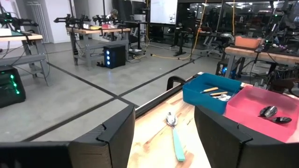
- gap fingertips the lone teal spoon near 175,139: 35.3 centimetres
